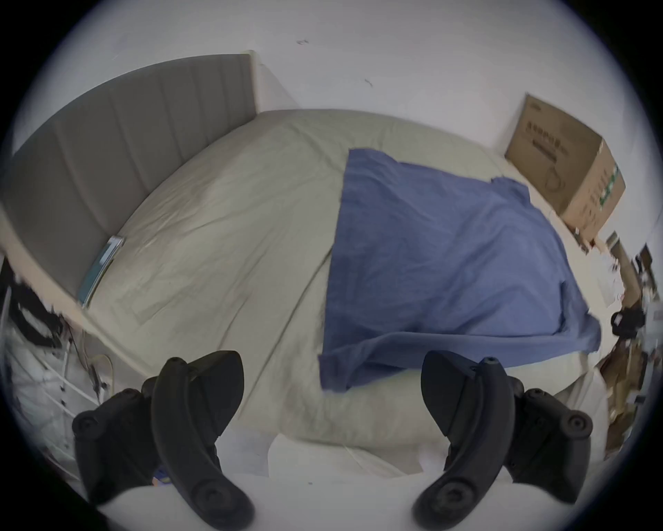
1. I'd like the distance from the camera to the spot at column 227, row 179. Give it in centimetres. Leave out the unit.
34.5
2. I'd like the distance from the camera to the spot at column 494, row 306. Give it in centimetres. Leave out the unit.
20.0
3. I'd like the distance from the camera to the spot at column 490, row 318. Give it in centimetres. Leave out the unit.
18.9
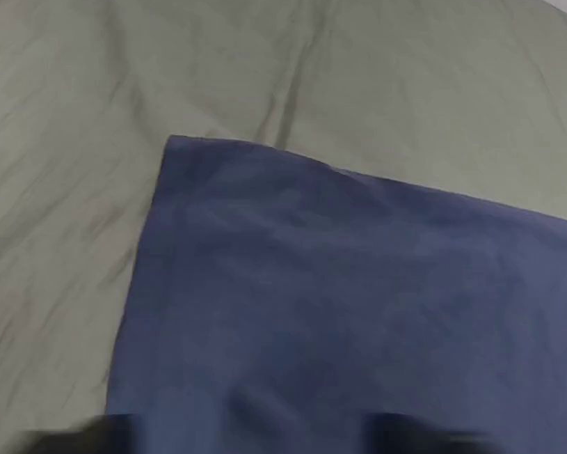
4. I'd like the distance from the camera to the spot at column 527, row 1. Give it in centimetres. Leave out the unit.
67.9
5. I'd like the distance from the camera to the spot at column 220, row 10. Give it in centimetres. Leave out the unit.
34.2
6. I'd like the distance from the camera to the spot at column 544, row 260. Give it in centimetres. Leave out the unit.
23.7
